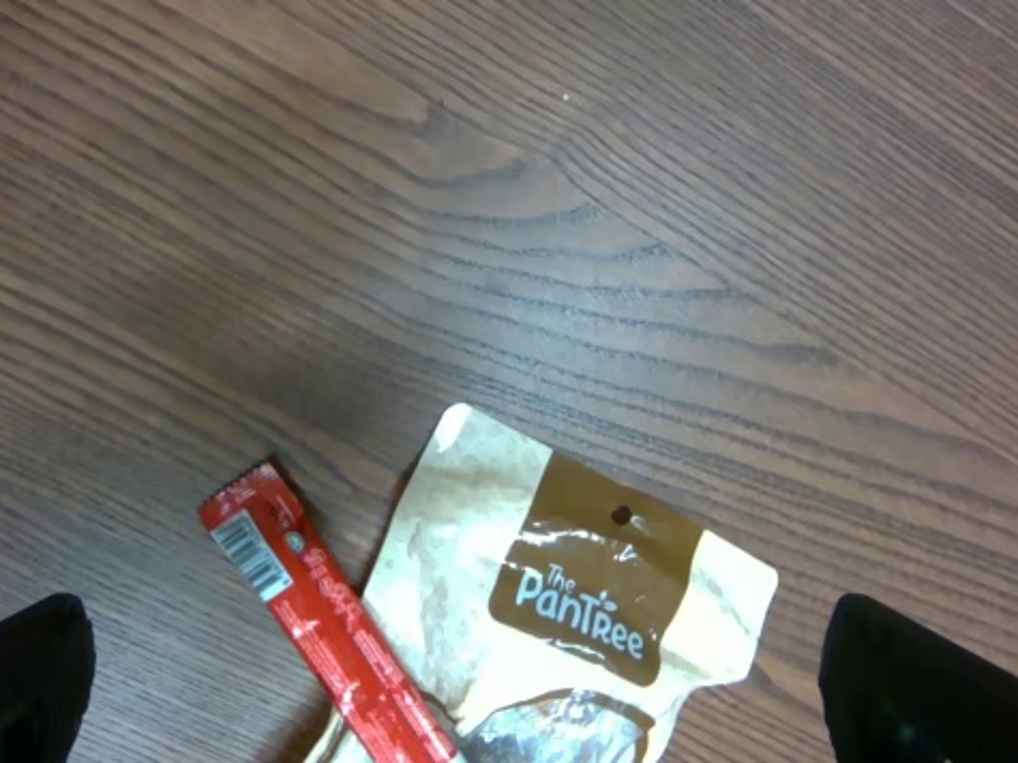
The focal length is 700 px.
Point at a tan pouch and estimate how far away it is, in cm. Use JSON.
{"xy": [564, 607], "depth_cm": 25.2}
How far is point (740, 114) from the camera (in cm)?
26.0
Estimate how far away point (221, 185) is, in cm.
24.3
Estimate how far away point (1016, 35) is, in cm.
26.7
